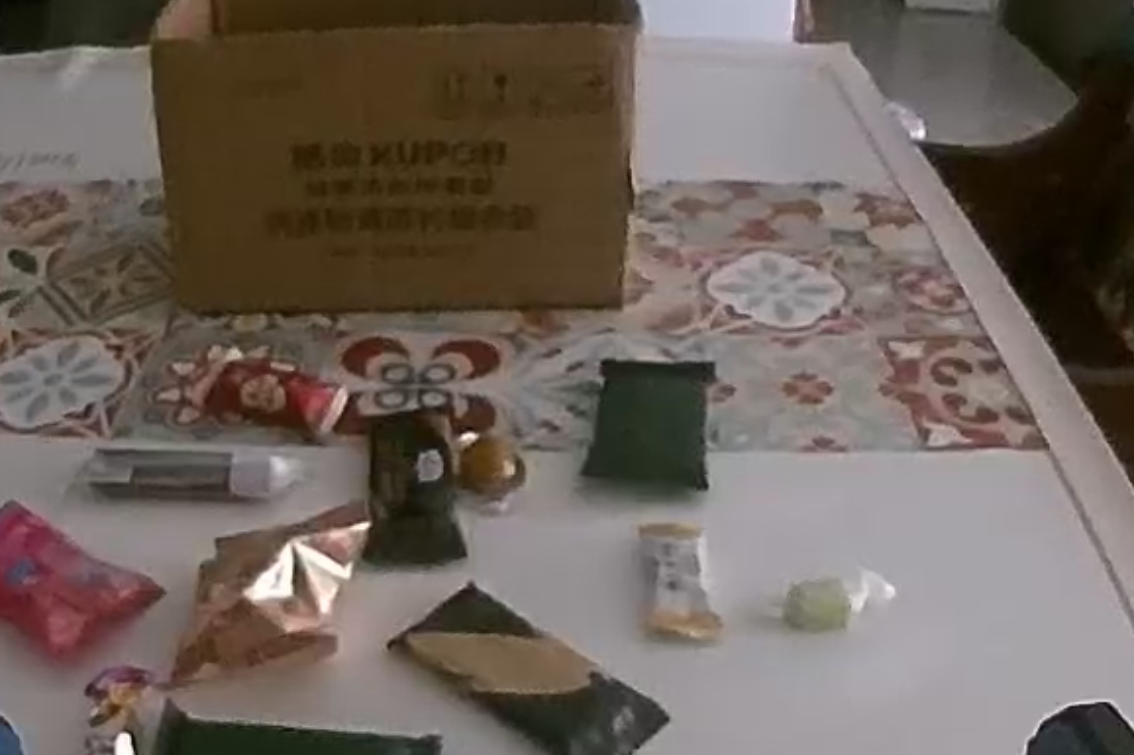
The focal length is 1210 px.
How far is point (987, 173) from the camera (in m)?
0.895
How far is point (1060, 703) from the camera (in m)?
0.387
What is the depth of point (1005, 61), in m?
3.332
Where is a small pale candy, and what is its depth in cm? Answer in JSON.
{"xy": [830, 599], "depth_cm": 42.2}
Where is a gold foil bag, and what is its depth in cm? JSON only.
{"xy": [269, 591], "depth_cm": 39.9}
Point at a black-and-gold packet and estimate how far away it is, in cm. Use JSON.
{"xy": [530, 681], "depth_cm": 39.0}
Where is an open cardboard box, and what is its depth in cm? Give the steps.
Pixel: (391, 134)
Edge pixels: (157, 138), (634, 130)
Size in pixels = √((634 − 157)² + (138 − 130)²) = 477 px
Physical size ≈ 22.7 cm
Depth = focal length × physical size ÷ size in pixels = 1210 × 22.7 ÷ 477 = 57.6 cm
